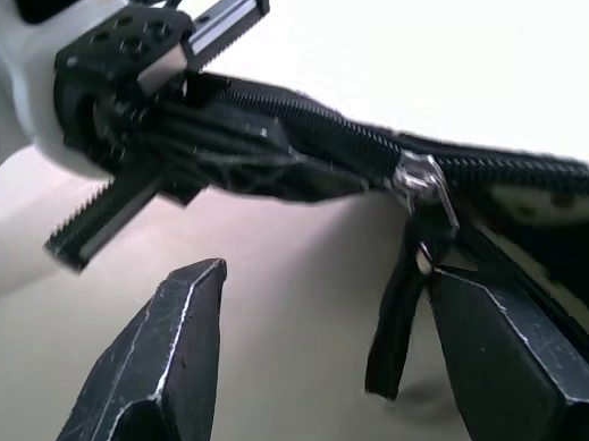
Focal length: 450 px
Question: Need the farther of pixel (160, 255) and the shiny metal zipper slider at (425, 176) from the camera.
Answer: pixel (160, 255)

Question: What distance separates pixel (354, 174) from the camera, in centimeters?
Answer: 10.7

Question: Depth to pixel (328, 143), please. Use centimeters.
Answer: 10.8

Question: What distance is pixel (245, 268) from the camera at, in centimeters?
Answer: 19.1

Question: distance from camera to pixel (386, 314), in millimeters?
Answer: 111

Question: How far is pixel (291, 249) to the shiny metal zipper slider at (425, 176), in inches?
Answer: 4.2

